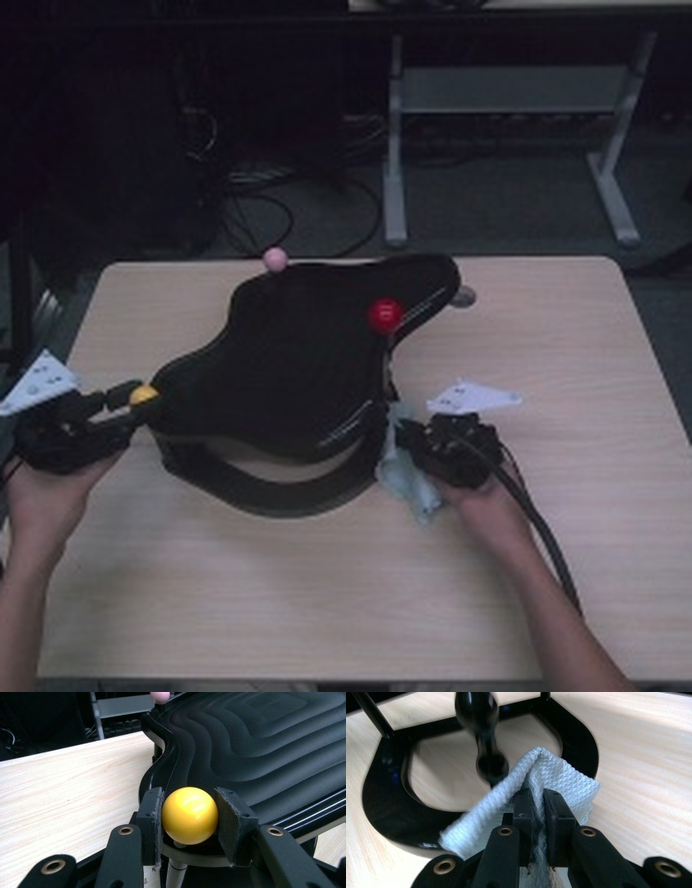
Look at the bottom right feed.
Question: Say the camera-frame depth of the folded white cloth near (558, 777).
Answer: 110mm

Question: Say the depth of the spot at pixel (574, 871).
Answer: 66mm

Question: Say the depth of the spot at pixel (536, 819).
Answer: 89mm

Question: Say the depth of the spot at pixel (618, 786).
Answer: 174mm

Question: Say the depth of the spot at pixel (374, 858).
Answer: 147mm

